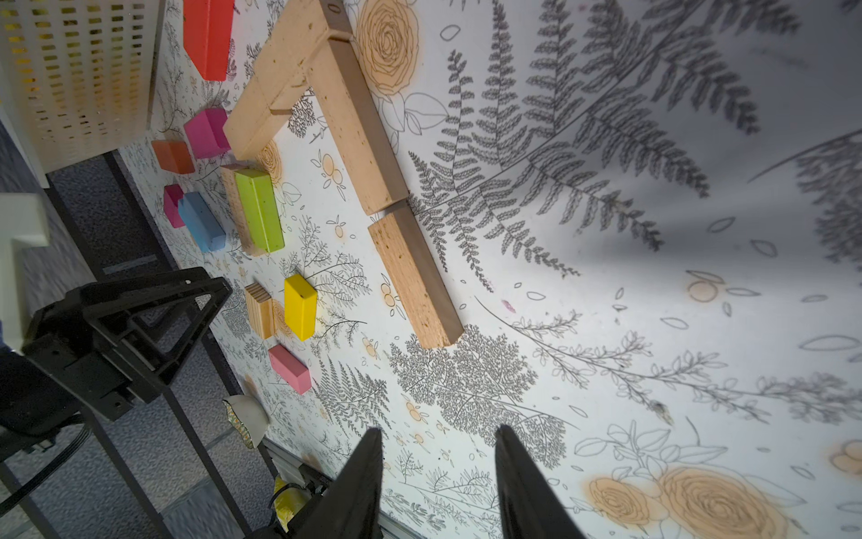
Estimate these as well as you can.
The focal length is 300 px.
Distance the end effector must still advance to draw even with the pink block at (x=204, y=128), in inches? Just the number.
8.3
Q: in the gripper's frame, how should the end effector translate to align with the tan wood block at (x=396, y=234), in inches? Just the number. Positive means right and up.
[-0.9, 1.3]
Tell me the sideways offset of the pink block at (x=204, y=128) relative to the end effector. Report lengths in inches. Just the number. Positive means right.
-7.6
How far ahead of the fingertips, in the direction they point, is the yellow block at (x=301, y=296), in inches? Just the number.
6.3
What forward distance along the gripper's axis separates the fingertips from the tan wood block at (x=396, y=234), in inches? Just the number.
3.6
